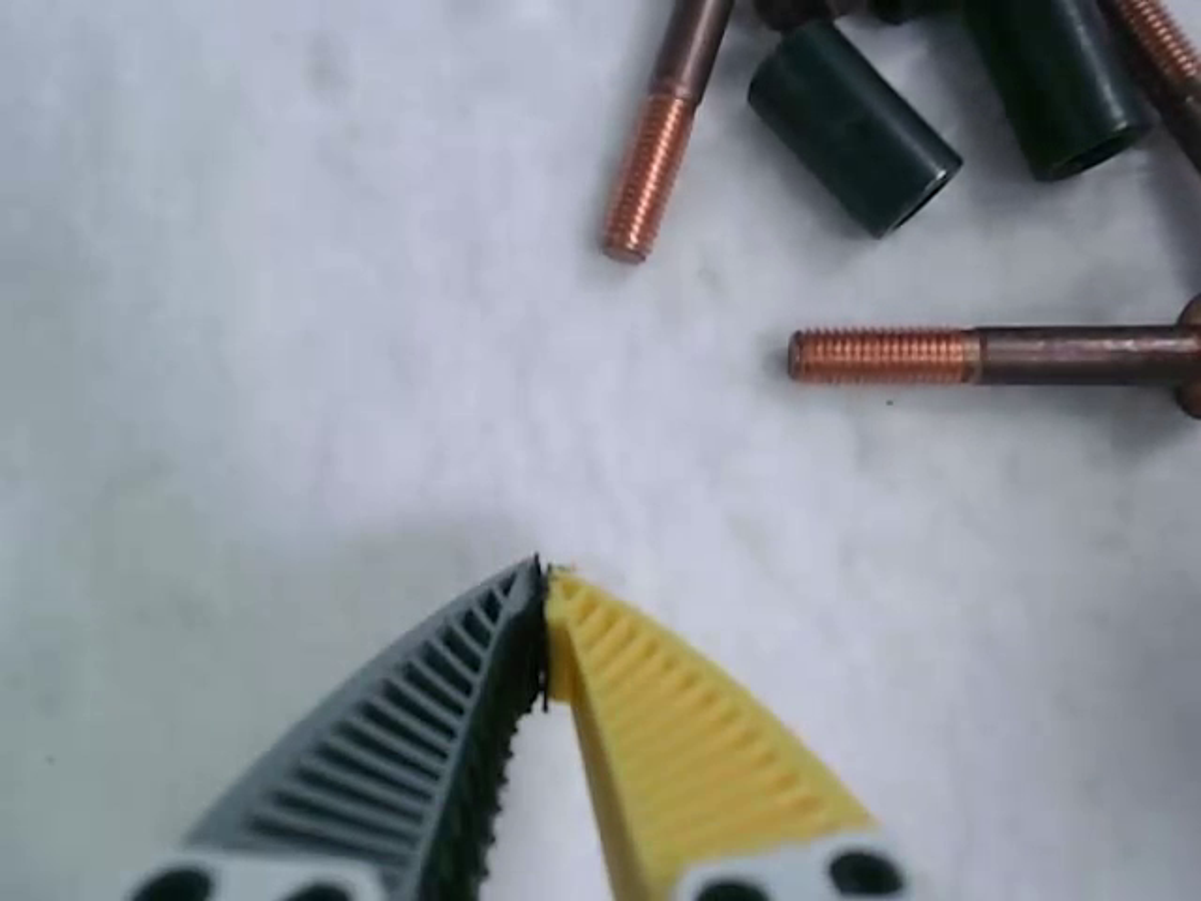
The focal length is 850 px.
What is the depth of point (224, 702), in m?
0.135
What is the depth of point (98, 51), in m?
0.147
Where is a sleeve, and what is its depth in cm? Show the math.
Position in the image: (854, 126)
Edge pixels: (775, 49), (922, 205)
Apparent size = √((922 − 775)² + (205 − 49)²) = 214 px
Physical size ≈ 3.3 cm
Distance from the camera = focal length × physical size ÷ apparent size = 850 × 3.3 ÷ 214 = 13.1 cm
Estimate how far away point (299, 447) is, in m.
0.139
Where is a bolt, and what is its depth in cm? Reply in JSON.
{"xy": [995, 351], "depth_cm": 13.0}
